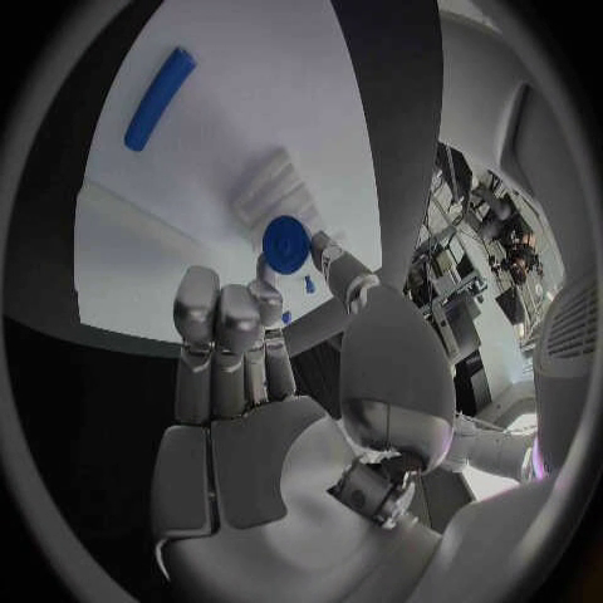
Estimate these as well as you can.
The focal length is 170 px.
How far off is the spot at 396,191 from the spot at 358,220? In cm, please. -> Around 5.6 centimeters, point to point.
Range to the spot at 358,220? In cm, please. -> 18.1 centimeters from the camera.
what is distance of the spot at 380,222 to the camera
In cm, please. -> It's roughly 20.1 centimeters from the lens.
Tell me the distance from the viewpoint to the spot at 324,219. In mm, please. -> 166 millimeters or so.
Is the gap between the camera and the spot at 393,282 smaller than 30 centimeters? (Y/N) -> N
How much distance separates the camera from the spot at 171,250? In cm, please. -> 13.1 centimeters or so.
